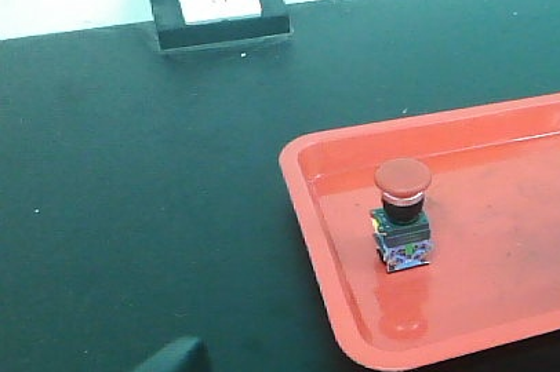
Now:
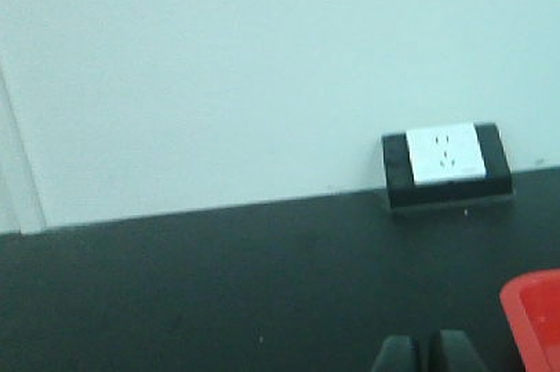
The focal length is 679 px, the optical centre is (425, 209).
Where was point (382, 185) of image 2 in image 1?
[149, 20]
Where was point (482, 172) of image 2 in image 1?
[257, 11]
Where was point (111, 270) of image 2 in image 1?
out of view
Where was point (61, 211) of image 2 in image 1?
out of view
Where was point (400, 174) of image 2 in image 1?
[168, 11]
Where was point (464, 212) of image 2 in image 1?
[240, 55]
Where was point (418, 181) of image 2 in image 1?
[189, 20]
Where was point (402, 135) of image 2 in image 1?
out of view
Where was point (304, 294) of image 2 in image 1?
[77, 156]
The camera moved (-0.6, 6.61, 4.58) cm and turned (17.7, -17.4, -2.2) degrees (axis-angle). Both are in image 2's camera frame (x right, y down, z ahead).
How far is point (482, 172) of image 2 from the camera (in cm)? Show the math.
Match in image 1: (257, 11)
Lens distortion: small
Without the rotation = (257, 11) rotated by (-17.7, 17.4, 2.2) degrees = (474, 228)
Shift in y = 228 - 172 = 56 px
Pixels from centre = 228 - 209 = 19 px
Depth = (focal length × move down - pixels from centre × move ahead) / shift = (679 × 6.61 - 19 × 4.58) / 56 = (4488.19 - 87.02) / 56 = 4401.17 / 56 = 78.6 cm
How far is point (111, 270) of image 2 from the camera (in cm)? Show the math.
Match in image 1: out of view, so can't triangulate
Estimated depth ≈ 70.2 cm
